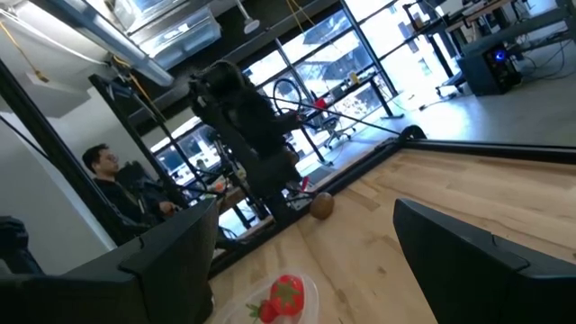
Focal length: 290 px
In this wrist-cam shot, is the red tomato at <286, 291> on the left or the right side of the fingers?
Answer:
Left
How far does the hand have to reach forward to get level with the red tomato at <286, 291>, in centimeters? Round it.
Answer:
22 centimeters
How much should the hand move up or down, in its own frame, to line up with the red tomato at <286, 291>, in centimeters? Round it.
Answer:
Down 26 centimeters
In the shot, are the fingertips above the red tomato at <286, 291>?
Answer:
Yes
